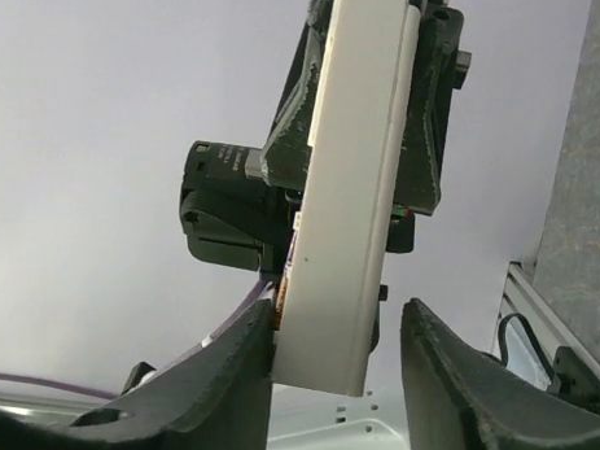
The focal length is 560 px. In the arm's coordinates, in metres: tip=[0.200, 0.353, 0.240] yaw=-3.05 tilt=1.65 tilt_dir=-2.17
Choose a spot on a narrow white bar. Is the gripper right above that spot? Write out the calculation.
Narrow white bar: at (329, 305)
Where the gripper would land: right of the picture
Gap right in the picture ≈ 0.006 m (as if seen from straight overhead; perspective puts the point's pixel left of the landing spot)
Gap up in the picture ≈ -0.020 m
Picture right, in the arm's axes = (cos(yaw), sin(yaw)) = (cos(-3.05), sin(-3.05)) = (-0.996, -0.091)
Picture up, in the arm's axes = (-sin(yaw), cos(yaw)) = (0.091, -0.996)
Move = gap right × picture right + gap up × picture up = 0.006 × (-0.996, -0.091) + (-0.020) × (0.091, -0.996) = (-0.008, 0.019) m
Goal = tip + move = (0.200, 0.353) + (-0.008, 0.019) = (0.192, 0.372) m
Length of the move = √((-0.008)² + 0.019²) = 0.021 m
Lined up (within 0.02 m)? 0.021 ≥ 0.02, so no
